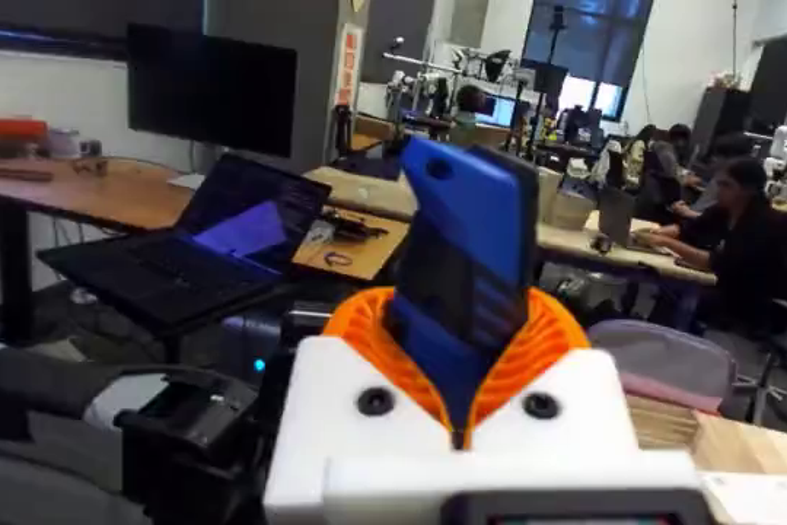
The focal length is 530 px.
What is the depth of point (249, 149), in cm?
173.1
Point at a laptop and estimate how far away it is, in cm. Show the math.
Location: (169, 274)
Edges: (101, 300), (321, 183)
Size in the image = sqrt((321 - 101)**2 + (300 - 183)**2) = 249 px
Real size ~ 41.7 cm
Depth = focal length * real size / size in the image = 530 * 41.7 / 249 = 88.8 cm
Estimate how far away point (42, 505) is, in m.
0.327
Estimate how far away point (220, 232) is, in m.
1.043
